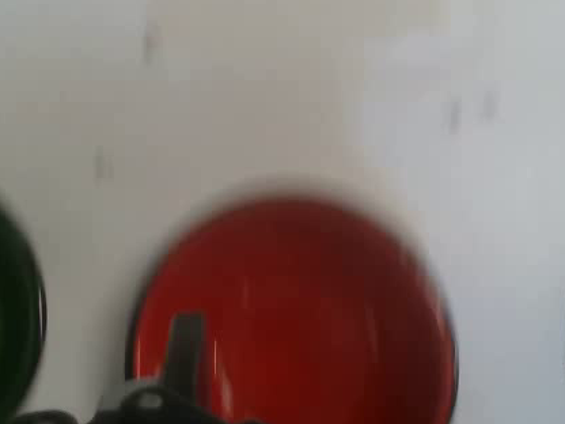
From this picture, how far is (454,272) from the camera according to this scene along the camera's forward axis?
14.00 inches

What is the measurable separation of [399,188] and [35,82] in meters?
0.163

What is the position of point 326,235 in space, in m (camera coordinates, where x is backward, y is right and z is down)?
(-0.340, 0.018, 0.010)

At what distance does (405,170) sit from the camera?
0.359 metres

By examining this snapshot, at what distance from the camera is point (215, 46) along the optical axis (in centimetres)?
35.4

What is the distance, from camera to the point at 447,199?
359mm

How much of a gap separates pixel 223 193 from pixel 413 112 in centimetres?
9.2

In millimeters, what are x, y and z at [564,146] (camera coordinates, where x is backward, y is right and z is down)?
(-366, 122, -29)

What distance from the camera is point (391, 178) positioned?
0.357 metres

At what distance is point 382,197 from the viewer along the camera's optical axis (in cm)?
35.6

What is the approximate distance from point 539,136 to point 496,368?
4.01 inches

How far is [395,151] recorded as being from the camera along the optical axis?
359mm

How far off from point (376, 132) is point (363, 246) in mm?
53

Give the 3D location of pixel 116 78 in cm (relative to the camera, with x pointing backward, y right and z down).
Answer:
(-34.9, -7.2, -5.8)

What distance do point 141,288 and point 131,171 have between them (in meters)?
0.049

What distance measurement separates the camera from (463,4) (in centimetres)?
37.0

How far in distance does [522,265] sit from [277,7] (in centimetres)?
15.3

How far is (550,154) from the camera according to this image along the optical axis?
36.5cm
